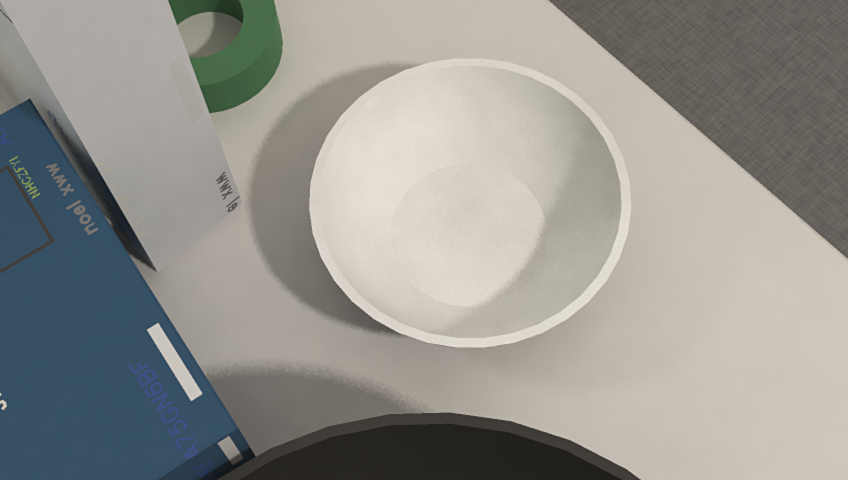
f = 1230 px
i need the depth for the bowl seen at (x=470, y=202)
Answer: Approx. 42.2cm
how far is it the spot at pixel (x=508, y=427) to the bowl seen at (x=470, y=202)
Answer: Approx. 11.9cm
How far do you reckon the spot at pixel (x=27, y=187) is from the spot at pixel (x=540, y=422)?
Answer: Approx. 17.3cm
